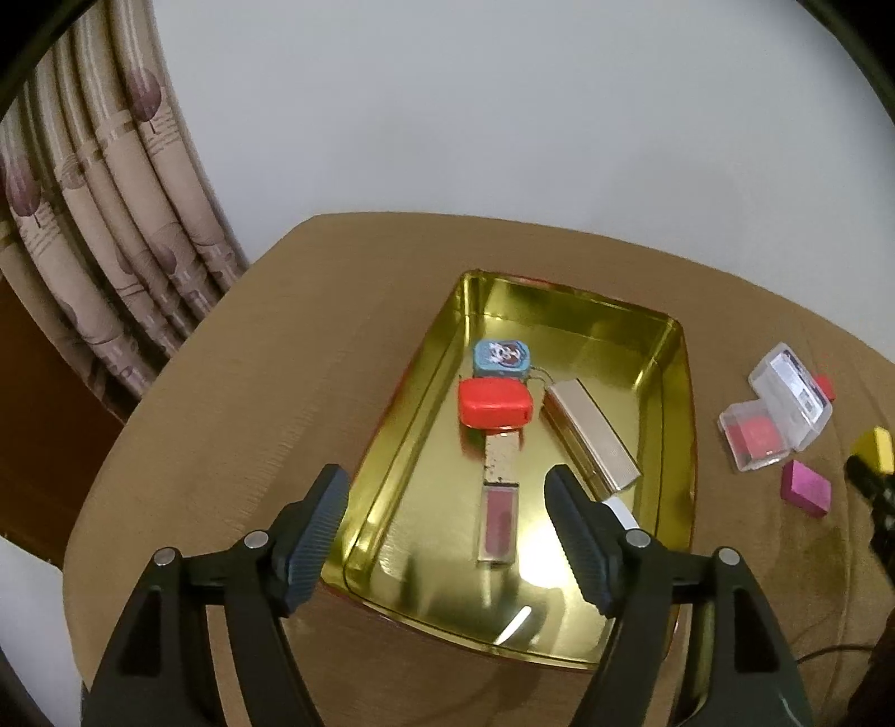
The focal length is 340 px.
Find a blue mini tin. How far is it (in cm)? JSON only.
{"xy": [502, 358], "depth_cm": 23.5}
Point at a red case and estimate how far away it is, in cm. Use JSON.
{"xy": [494, 403], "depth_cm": 20.3}
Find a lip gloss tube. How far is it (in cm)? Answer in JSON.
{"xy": [498, 504], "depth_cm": 17.8}
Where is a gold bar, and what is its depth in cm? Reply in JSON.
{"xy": [593, 439], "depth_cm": 19.6}
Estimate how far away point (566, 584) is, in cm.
16.0
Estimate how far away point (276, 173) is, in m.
0.46
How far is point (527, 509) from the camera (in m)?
0.19
